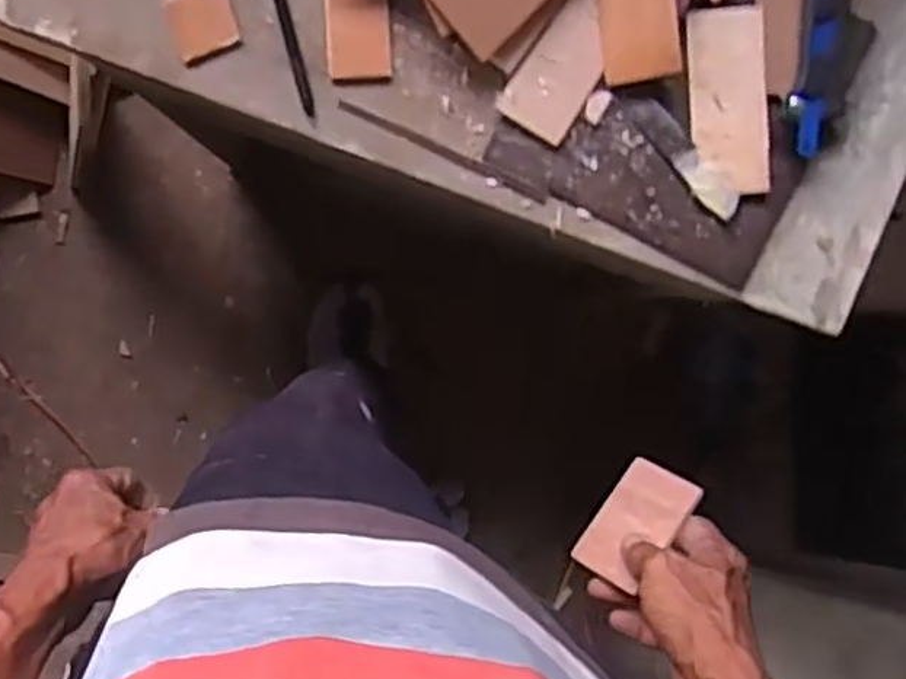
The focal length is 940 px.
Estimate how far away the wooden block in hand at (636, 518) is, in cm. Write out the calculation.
Edge pixels: (675, 473), (601, 579)
True span ~ 8.1 cm
Span in the image = sqrt((675 - 601)**2 + (579 - 473)**2) = 129 px
Depth = focal length * true span / span in the image = 940 * 8.1 / 129 = 59.0 cm
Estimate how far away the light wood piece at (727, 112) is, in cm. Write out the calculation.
Edge pixels: (731, 6), (743, 196)
True span ~ 11.8 cm
Span in the image = sqrt((743 - 731)**2 + (196 - 6)**2) = 190 px
Depth = focal length * true span / span in the image = 940 * 11.8 / 190 = 58.4 cm
